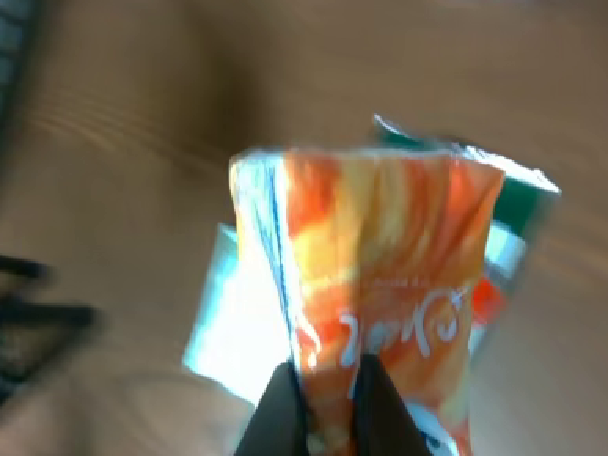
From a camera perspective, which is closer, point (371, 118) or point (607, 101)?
point (607, 101)

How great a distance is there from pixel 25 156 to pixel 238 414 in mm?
373

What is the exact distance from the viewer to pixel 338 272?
88 mm

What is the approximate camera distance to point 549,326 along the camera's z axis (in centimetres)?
36.1

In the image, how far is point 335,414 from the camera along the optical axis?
0.084 m

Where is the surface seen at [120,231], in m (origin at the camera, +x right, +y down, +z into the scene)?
(-0.183, 0.004, 0.516)

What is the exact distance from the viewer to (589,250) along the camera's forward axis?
0.355m

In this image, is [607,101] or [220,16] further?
[220,16]

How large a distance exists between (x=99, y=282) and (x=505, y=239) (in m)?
0.387

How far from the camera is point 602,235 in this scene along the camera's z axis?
35.2 cm

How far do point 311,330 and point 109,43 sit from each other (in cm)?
54.5

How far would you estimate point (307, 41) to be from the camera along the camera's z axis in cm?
45.3

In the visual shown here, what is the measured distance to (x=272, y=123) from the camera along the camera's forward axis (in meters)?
0.460

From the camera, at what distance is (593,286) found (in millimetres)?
352

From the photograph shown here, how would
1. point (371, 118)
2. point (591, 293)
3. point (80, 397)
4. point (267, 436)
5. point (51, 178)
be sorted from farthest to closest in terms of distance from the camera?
point (51, 178)
point (80, 397)
point (371, 118)
point (591, 293)
point (267, 436)

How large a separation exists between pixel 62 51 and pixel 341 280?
0.590 meters

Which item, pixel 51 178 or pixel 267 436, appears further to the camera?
pixel 51 178

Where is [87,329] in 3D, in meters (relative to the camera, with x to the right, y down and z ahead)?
(-0.131, 0.061, 0.313)

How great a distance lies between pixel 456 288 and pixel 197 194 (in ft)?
1.327

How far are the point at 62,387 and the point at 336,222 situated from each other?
0.531 metres

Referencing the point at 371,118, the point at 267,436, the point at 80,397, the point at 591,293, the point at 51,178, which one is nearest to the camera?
the point at 267,436

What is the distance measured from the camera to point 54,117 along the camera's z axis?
563mm

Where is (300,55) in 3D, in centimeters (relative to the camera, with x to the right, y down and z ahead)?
(-0.2, -15.5, 45.4)
